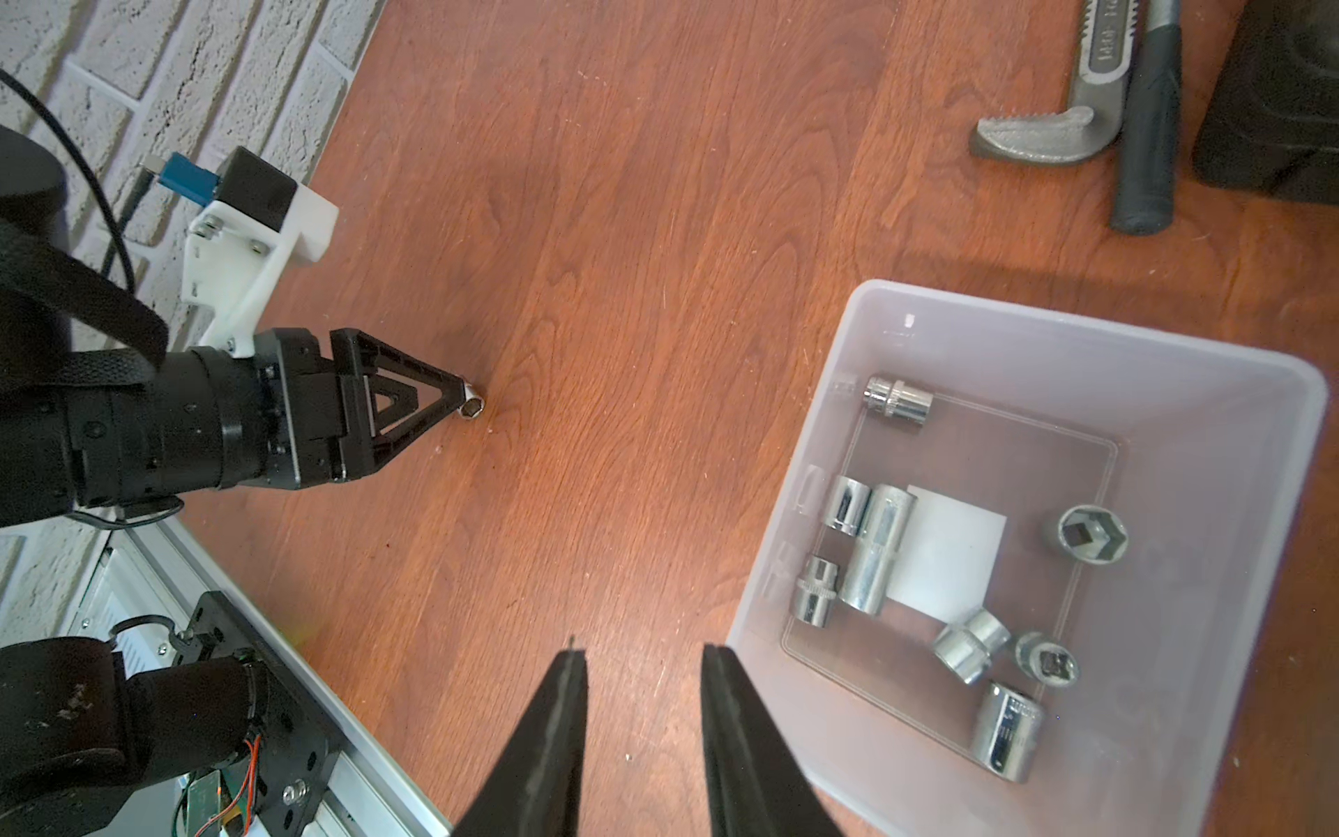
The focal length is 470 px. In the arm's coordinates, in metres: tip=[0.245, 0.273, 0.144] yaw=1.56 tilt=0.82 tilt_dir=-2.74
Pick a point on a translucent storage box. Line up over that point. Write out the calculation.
Translucent storage box: pixel (963, 447)
Spot straight below the gripper: (730, 631)
Error right in the picture ≈ 0.086 m
Error up in the picture ≈ 0.064 m
Picture right, in the arm's axes = (cos(yaw), sin(yaw)) = (cos(1.56), sin(1.56)) = (0.011, 1.000)
Picture up, in the arm's axes = (-sin(yaw), cos(yaw)) = (-1.000, 0.011)
Move = error right × picture right + error up × picture up = 0.086 × (0.011, 1.000) + 0.064 × (-1.000, 0.011) = (-0.063, 0.087) m
Target = tip + move = (0.245, 0.273) + (-0.063, 0.087) = (0.182, 0.360) m
Length of the move = √((-0.063)² + 0.087²) = 0.107 m
Lined up before moving (within 0.02 m)? 0.107 ≥ 0.02, so no
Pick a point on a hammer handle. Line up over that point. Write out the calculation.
Hammer handle: pixel (1148, 146)
Spot straight below the gripper: (730, 631)
Error right in the picture ≈ 0.163 m
Error up in the picture ≈ 0.171 m
Picture right, in the arm's axes = (cos(yaw), sin(yaw)) = (cos(1.56), sin(1.56)) = (0.011, 1.000)
Picture up, in the arm's axes = (-sin(yaw), cos(yaw)) = (-1.000, 0.011)
Move = error right × picture right + error up × picture up = 0.163 × (0.011, 1.000) + 0.171 × (-1.000, 0.011) = (-0.169, 0.165) m
Target = tip + move = (0.245, 0.273) + (-0.169, 0.165) = (0.076, 0.438) m
Length of the move = √((-0.169)² + 0.165²) = 0.236 m
Lined up before moving (within 0.02 m)? 0.236 ≥ 0.02, so no
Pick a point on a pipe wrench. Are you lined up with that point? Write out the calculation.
Pipe wrench: pixel (1042, 130)
Spot straight below the gripper: (730, 631)
Error right in the picture ≈ 0.133 m
Error up in the picture ≈ 0.190 m
Picture right, in the arm's axes = (cos(yaw), sin(yaw)) = (cos(1.56), sin(1.56)) = (0.011, 1.000)
Picture up, in the arm's axes = (-sin(yaw), cos(yaw)) = (-1.000, 0.011)
Move = error right × picture right + error up × picture up = 0.133 × (0.011, 1.000) + 0.190 × (-1.000, 0.011) = (-0.189, 0.135) m
Target = tip + move = (0.245, 0.273) + (-0.189, 0.135) = (0.056, 0.408) m
Length of the move = √((-0.189)² + 0.135²) = 0.232 m
Lined up (within 0.02 m)? 0.232 ≥ 0.02, so no
